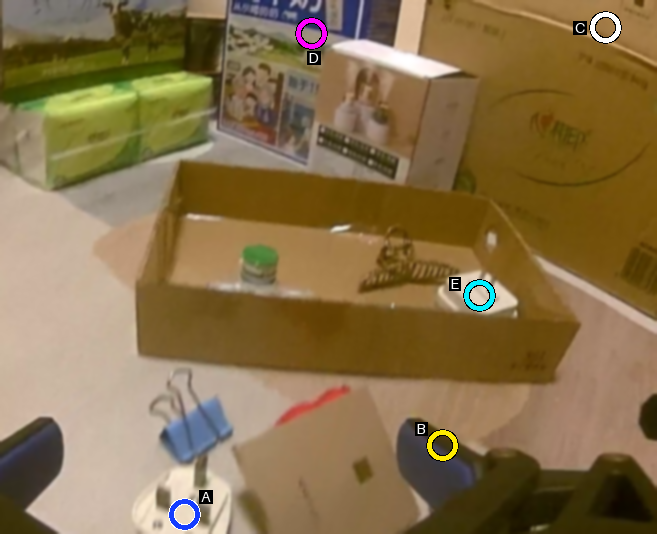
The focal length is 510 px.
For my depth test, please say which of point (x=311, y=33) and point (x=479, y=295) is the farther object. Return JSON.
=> {"value": "point (x=311, y=33)"}
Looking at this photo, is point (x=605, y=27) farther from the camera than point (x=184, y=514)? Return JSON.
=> {"value": true}
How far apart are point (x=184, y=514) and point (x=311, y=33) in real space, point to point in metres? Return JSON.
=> {"value_m": 0.564}
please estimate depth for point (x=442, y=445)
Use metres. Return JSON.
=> {"value_m": 0.114}
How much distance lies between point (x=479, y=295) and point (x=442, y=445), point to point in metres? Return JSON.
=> {"value_m": 0.343}
